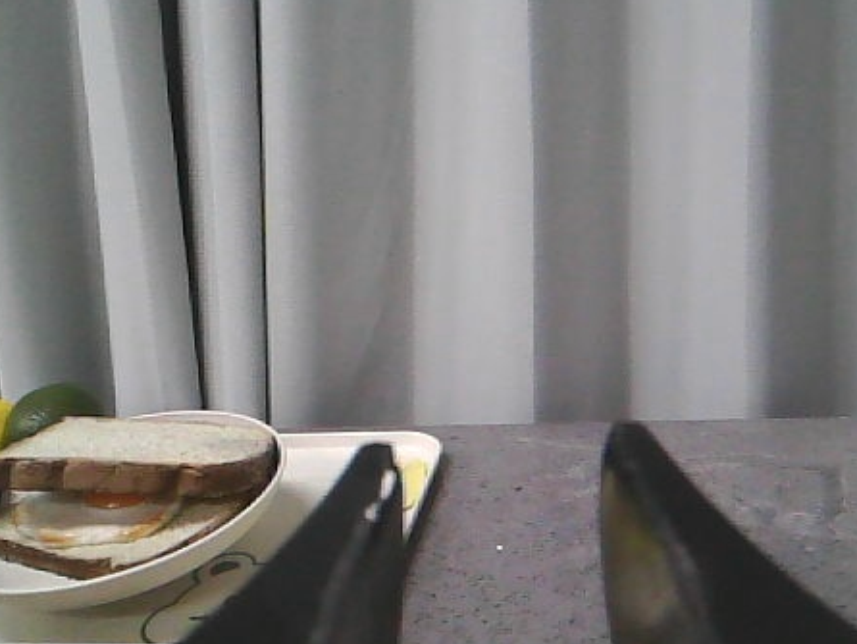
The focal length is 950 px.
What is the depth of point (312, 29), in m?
0.726
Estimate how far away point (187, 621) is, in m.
0.498
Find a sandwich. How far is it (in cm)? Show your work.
Location: (104, 492)
Edge pixels: (4, 494), (248, 502)
Apparent size = sqrt((248 - 4)^2 + (502 - 494)^2) = 244 px
True size: about 14.2 cm
Distance = focal length * true size / apparent size = 950 * 14.2 / 244 = 55.3 cm
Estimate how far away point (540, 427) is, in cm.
74.7
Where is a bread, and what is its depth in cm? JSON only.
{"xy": [79, 454], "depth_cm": 53.0}
